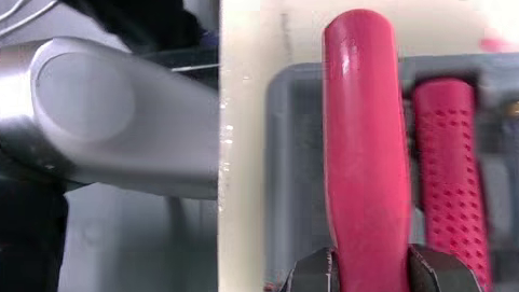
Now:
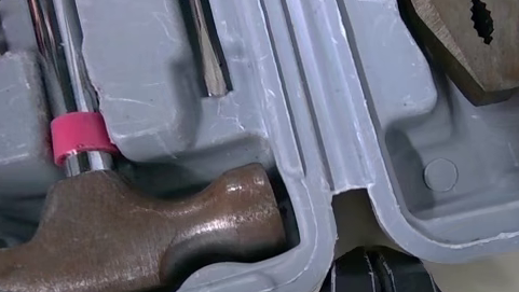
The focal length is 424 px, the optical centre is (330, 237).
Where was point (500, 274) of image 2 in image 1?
out of view
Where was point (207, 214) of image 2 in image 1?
out of view
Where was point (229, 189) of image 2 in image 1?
out of view
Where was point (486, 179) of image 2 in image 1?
out of view
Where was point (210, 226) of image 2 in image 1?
out of view
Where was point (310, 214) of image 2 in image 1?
out of view
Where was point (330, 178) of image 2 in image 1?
out of view
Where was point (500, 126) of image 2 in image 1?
out of view
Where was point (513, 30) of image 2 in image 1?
out of view
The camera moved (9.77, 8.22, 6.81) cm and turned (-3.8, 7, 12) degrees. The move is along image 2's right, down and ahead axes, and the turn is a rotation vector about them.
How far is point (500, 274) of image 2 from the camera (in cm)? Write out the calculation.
Match in image 1: out of view, so can't triangulate
Depth ≈ 10.4 cm
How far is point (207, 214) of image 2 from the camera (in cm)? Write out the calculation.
Match in image 1: out of view, so can't triangulate
Depth ≈ 8.4 cm
